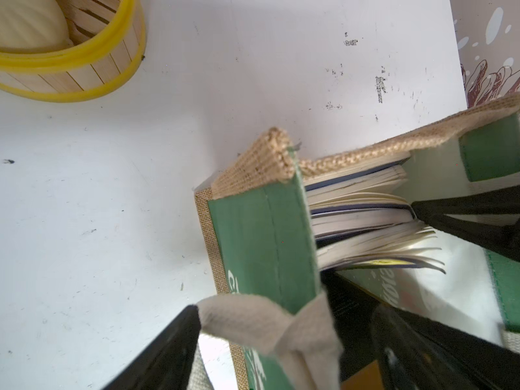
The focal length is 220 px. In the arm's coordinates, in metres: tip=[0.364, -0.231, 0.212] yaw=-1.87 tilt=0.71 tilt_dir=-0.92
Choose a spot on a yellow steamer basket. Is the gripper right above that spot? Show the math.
Yellow steamer basket: pixel (76, 73)
Spot straight below the gripper: (214, 248)
Error right in the image ≈ -0.126 m
Error up in the image ≈ 0.153 m
Image right, in the arm's axes = (cos(yaw), sin(yaw)) = (cos(-1.87), sin(-1.87)) = (-0.295, -0.956)
Image up, in the arm's axes = (-sin(yaw), cos(yaw)) = (0.956, -0.295)
Move = error right × image right + error up × image up = -0.126 × (-0.295, -0.956) + 0.153 × (0.956, -0.295) = (0.183, 0.075) m
Target = tip + move = (0.364, -0.231) + (0.183, 0.075) = (0.547, -0.156) m
Distance to move = √(0.183² + 0.075²) = 0.198 m
Lined up (within 0.02 m)? 0.198 ≥ 0.02, so no
